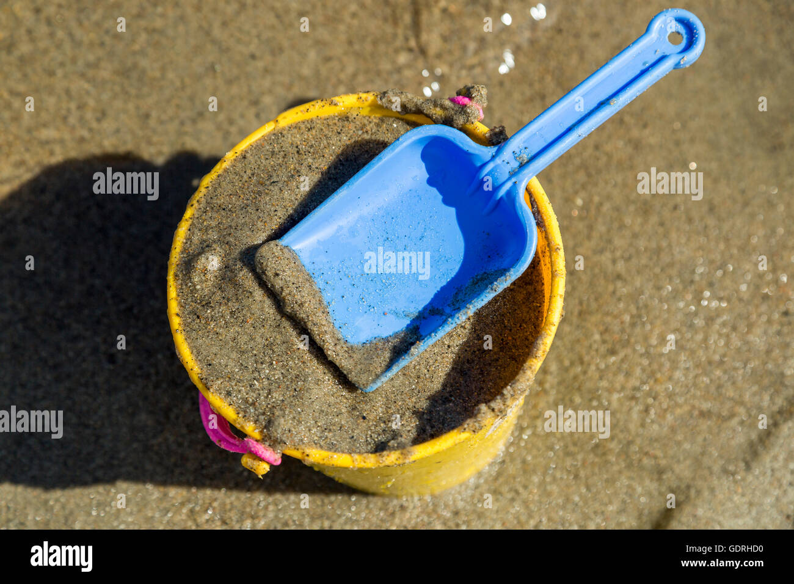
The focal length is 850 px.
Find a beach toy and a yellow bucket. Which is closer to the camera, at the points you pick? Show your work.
Beach toy: pixel (451, 215), depth ~ 36.2 cm
Yellow bucket: pixel (444, 448), depth ~ 32.5 cm
Compare the depths: 32.5 < 36.2
Closer: yellow bucket
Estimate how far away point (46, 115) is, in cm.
44.9
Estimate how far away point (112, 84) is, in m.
0.454
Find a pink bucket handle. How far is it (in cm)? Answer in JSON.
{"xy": [229, 437], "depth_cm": 35.8}
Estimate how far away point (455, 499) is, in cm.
42.4
